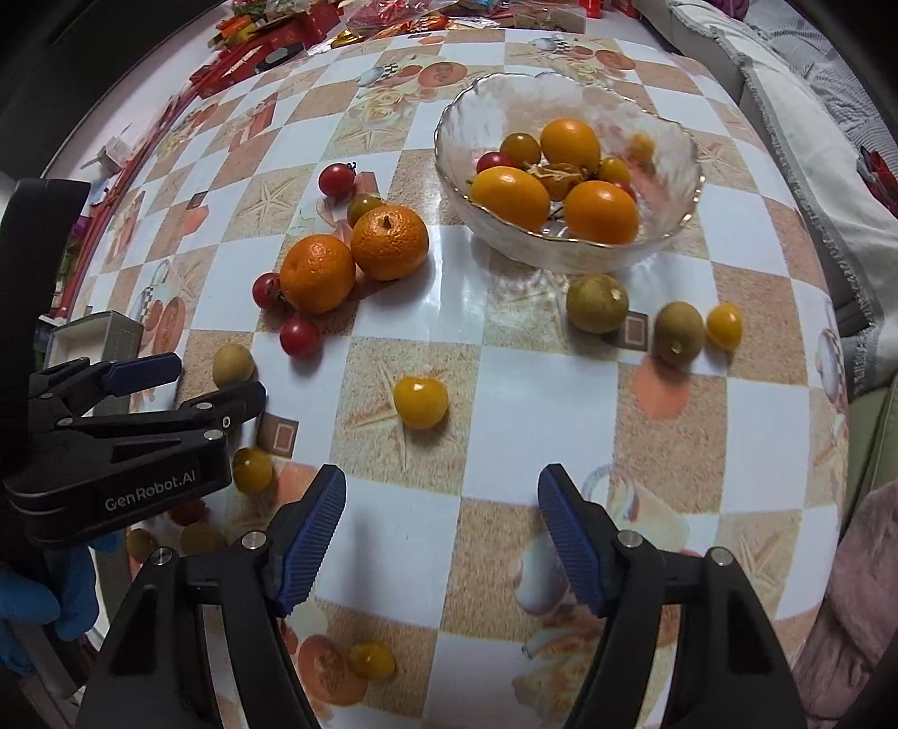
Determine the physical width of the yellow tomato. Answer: Approximately 2.2cm
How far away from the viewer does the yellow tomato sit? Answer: Approximately 13.3cm
